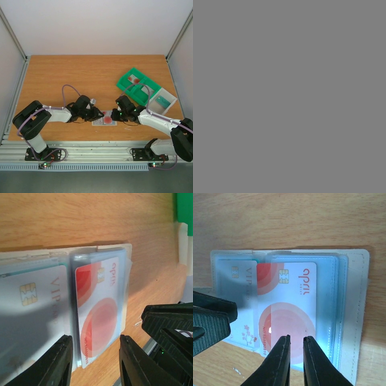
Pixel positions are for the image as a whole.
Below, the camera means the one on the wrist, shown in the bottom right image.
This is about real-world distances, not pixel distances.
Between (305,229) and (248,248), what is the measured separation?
6.0 cm

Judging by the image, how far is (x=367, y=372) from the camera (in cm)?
11.6

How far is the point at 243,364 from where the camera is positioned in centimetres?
18.1

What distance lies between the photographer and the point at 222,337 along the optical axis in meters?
0.110

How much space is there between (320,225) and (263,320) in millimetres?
91

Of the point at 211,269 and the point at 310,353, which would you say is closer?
the point at 310,353

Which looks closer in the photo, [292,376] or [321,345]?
[321,345]

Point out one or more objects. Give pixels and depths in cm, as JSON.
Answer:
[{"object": "red credit card", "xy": [288, 309], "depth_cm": 12.7}, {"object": "opened card holder", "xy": [355, 313], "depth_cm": 11.2}]

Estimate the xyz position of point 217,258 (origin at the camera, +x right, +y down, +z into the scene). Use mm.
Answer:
(-77, -33, 172)

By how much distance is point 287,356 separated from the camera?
7.9 cm

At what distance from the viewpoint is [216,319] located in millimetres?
107

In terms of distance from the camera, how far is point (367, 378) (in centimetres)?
11.6

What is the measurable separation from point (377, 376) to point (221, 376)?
0.184 m

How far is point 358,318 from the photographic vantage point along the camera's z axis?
112 millimetres

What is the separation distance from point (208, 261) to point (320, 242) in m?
0.135

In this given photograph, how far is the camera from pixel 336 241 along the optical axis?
0.371ft

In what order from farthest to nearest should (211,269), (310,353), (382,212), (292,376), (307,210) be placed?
(211,269) > (292,376) > (307,210) > (382,212) > (310,353)

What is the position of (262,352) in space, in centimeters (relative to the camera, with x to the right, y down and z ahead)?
(-2.5, 5.8, 14.7)
